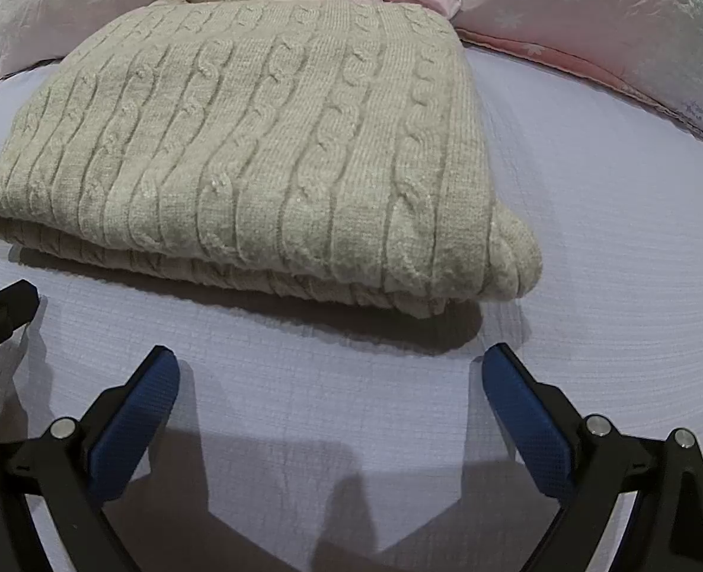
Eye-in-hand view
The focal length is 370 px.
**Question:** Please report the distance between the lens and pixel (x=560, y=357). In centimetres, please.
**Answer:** 13.0 cm

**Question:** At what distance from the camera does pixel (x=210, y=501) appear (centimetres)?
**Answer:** 10.1 cm

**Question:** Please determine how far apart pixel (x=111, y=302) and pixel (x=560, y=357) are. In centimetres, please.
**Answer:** 18.6 cm

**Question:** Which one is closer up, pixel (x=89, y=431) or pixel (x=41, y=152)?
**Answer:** pixel (x=89, y=431)

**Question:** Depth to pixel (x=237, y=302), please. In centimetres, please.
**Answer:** 13.3 cm

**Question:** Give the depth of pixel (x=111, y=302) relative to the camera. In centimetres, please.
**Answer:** 12.9 cm

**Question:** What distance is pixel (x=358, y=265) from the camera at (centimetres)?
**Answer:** 10.1 cm

